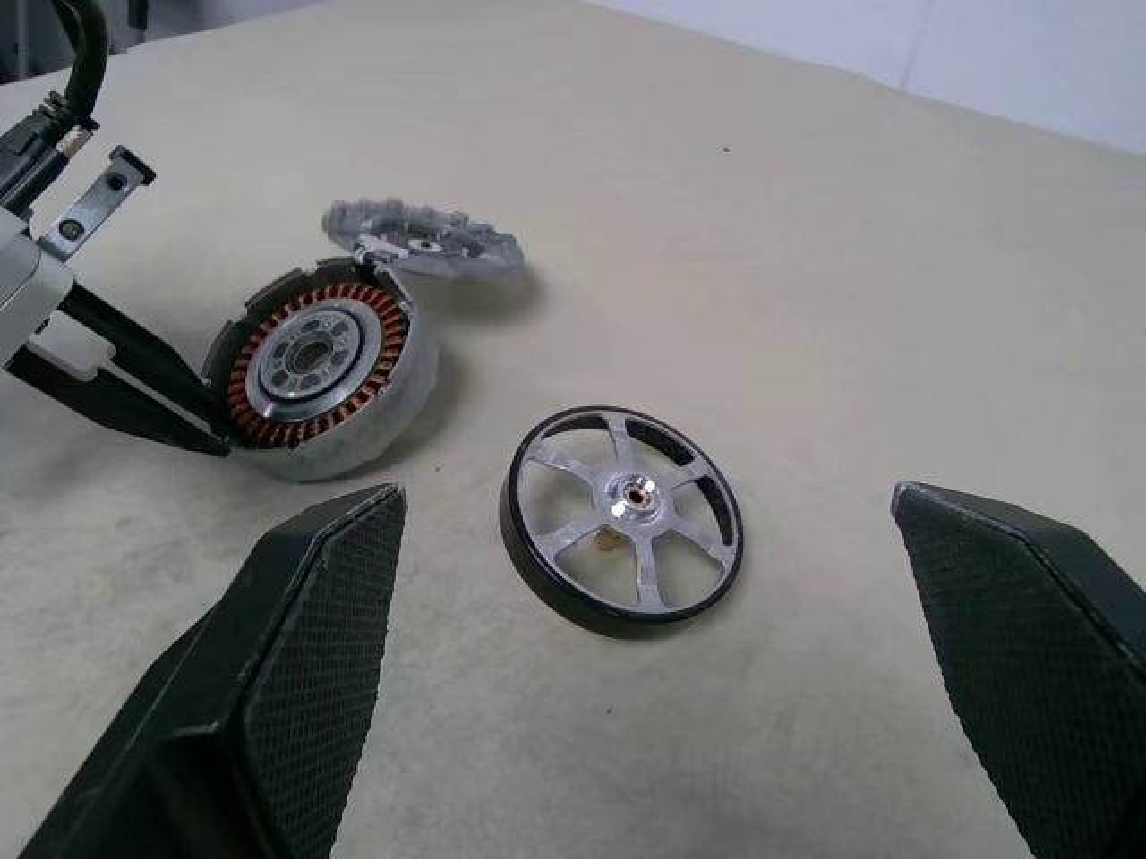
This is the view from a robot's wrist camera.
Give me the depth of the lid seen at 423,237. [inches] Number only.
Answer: 11.9
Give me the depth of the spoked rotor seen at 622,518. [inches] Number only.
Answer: 9.8
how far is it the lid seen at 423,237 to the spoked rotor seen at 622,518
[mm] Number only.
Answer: 149
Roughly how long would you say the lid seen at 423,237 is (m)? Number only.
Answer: 0.089
